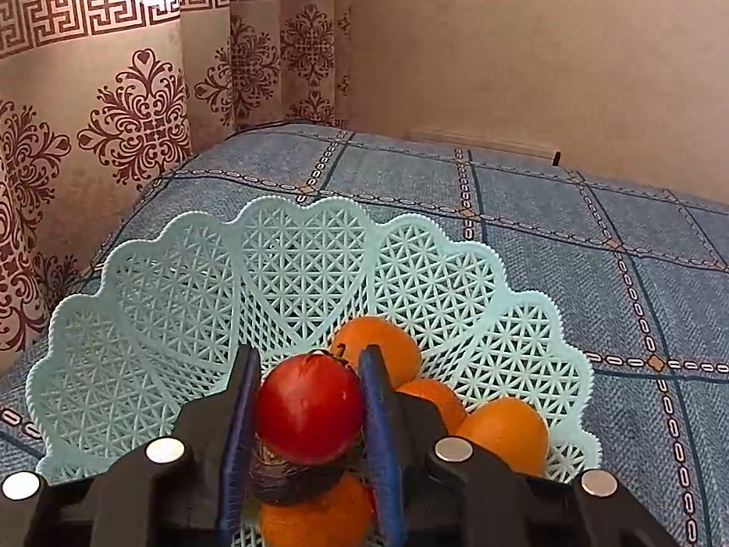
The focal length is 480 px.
The way the red fruit @ (308,410) must go, vertically in the frame, to land at the pale turquoise lattice basket @ (273,280) is up.
the depth move for the pale turquoise lattice basket @ (273,280) to reach the red fruit @ (308,410), relative to the camera, is closer
